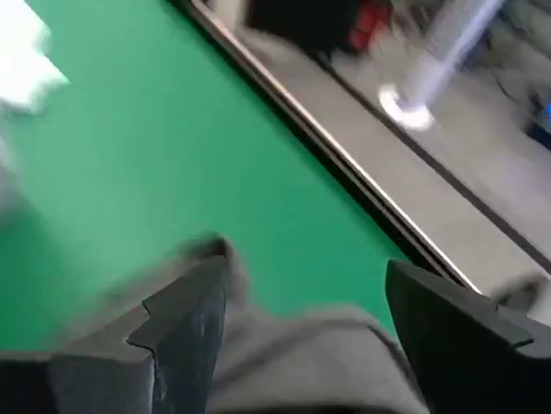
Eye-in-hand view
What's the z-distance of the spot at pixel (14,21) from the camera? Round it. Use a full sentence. Looking through the camera, the spot at pixel (14,21) is about 15 inches away.
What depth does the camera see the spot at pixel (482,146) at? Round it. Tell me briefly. The depth of the spot at pixel (482,146) is 79 inches.
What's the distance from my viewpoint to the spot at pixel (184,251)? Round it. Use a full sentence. From the viewpoint of this photo, the spot at pixel (184,251) is 13 inches away.
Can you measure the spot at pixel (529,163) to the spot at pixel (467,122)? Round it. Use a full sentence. The Euclidean distance from the spot at pixel (529,163) to the spot at pixel (467,122) measures 15 inches.
